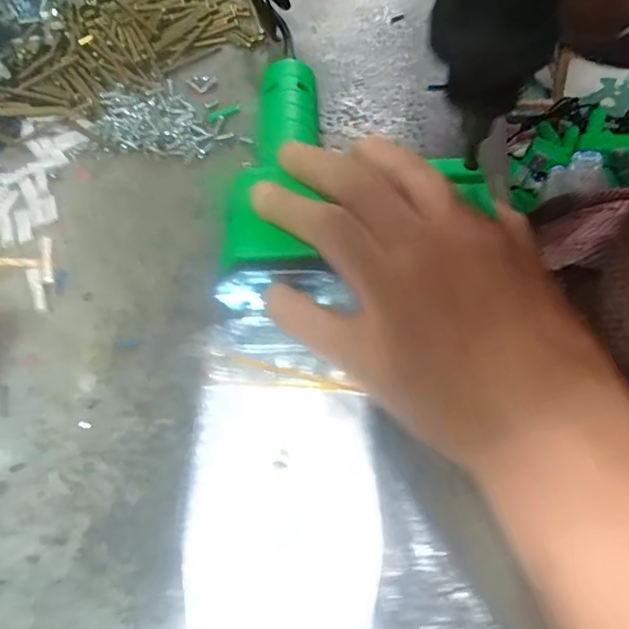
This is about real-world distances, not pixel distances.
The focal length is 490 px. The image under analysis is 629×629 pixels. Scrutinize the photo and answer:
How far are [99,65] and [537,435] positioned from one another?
34.5 cm

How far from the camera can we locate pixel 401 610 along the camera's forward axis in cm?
16.5

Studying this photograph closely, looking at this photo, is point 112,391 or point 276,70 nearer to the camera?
point 112,391

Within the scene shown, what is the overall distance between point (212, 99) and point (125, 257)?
0.132 meters

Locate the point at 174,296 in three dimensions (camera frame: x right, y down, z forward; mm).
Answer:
(-69, -11, 243)

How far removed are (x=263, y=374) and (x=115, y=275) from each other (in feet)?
0.373

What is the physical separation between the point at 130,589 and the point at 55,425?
0.072 metres

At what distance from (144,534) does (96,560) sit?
0.058 ft

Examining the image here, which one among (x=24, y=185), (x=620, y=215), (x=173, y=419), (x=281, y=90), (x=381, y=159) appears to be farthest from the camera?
(x=620, y=215)

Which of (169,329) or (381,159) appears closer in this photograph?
(381,159)

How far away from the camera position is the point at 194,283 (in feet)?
0.806

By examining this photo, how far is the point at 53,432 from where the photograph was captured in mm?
212

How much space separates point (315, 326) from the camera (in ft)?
0.542

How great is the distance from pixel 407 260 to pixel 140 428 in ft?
0.430

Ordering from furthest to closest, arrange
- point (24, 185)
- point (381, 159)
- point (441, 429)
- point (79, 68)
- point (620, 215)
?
1. point (620, 215)
2. point (79, 68)
3. point (24, 185)
4. point (381, 159)
5. point (441, 429)

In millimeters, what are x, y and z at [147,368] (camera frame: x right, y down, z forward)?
(-75, 22, 224)

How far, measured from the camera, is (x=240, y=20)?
0.355 metres

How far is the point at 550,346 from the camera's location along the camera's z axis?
157 millimetres

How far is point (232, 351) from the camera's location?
18.9cm

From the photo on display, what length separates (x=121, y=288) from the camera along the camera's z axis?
0.247 meters

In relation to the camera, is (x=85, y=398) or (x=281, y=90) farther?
(x=281, y=90)

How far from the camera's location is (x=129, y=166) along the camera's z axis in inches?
11.22

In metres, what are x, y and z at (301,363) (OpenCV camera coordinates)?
(-0.005, 0.017, 0.184)
